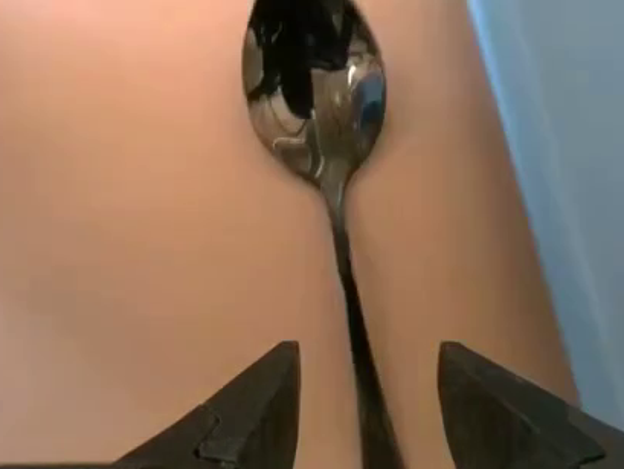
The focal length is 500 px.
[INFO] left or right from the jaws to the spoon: left
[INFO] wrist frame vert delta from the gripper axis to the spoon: 6.8 cm up
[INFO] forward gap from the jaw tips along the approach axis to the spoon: 8.6 cm
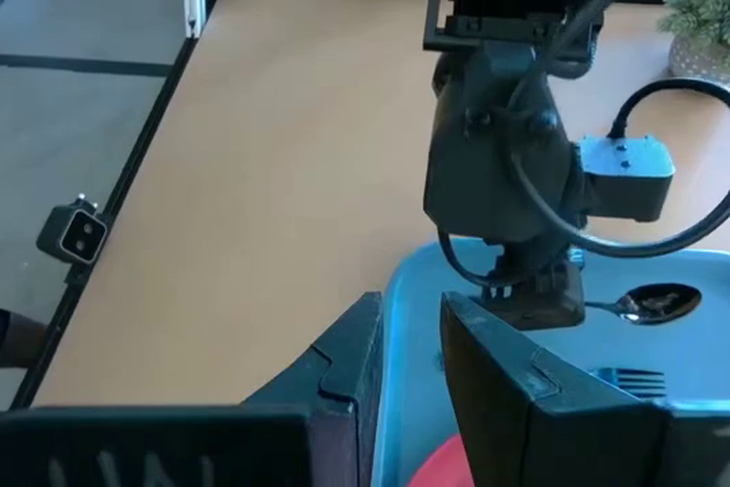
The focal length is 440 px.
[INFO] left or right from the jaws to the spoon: right
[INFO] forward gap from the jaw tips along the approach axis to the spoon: 17.8 cm
